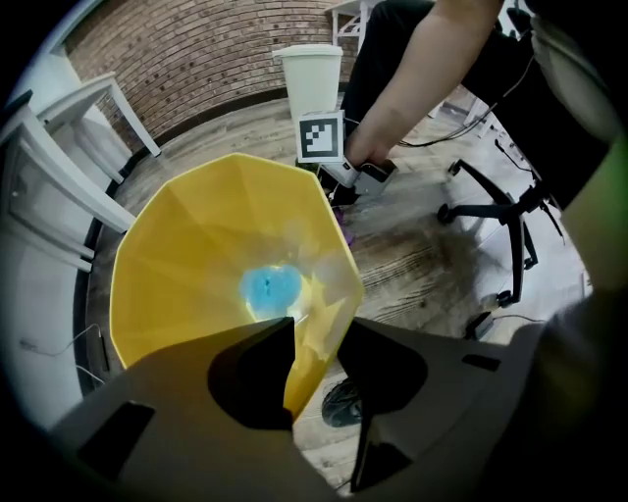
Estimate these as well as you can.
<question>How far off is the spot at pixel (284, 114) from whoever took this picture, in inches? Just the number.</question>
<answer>30.6</answer>
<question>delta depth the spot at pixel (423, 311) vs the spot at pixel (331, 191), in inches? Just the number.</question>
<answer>3.8</answer>
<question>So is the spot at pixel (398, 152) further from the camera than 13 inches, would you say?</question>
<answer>yes</answer>
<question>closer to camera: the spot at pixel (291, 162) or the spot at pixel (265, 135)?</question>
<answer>spot at pixel (291, 162)</answer>
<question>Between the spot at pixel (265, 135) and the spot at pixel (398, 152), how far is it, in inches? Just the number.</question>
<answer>26.9</answer>
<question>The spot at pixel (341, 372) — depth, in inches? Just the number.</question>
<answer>11.1</answer>
